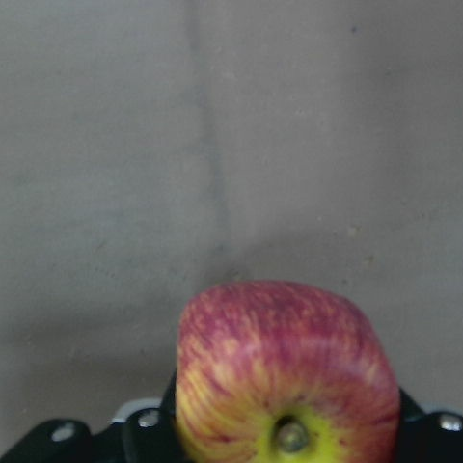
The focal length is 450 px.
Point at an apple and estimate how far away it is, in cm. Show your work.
Pixel: (286, 380)
Edges: (177, 371), (392, 371)
Span in pixels = 392 - 177 = 215 px
Physical span ≈ 5.6 cm
Depth = focal length * physical span / span in pixels = 450 * 5.6 / 215 = 11.7 cm
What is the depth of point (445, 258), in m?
0.180
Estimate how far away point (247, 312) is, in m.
0.116
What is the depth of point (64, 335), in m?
0.181
